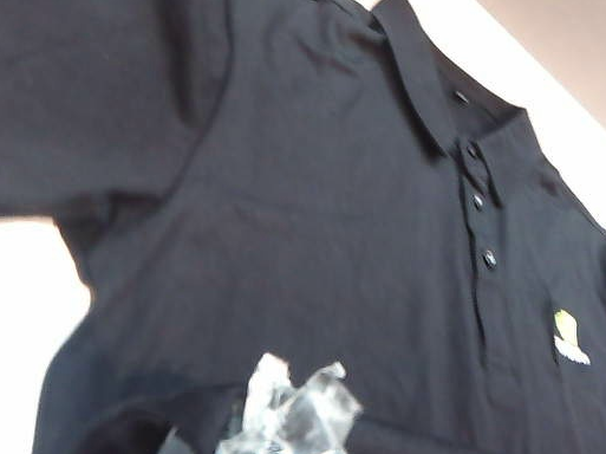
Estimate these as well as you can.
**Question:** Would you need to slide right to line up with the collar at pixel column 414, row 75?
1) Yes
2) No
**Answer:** 1)

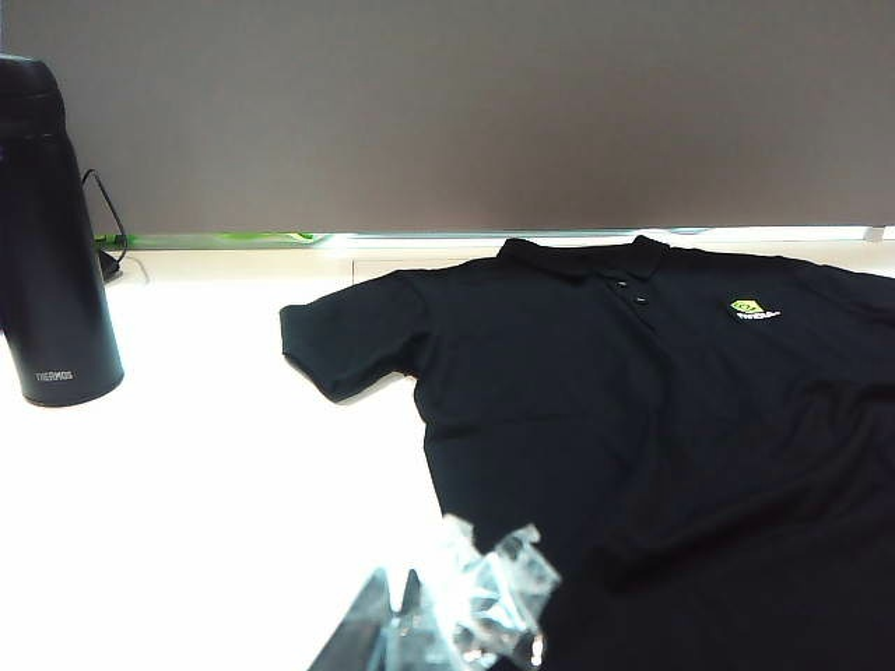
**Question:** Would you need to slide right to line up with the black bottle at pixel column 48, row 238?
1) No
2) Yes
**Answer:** 1)

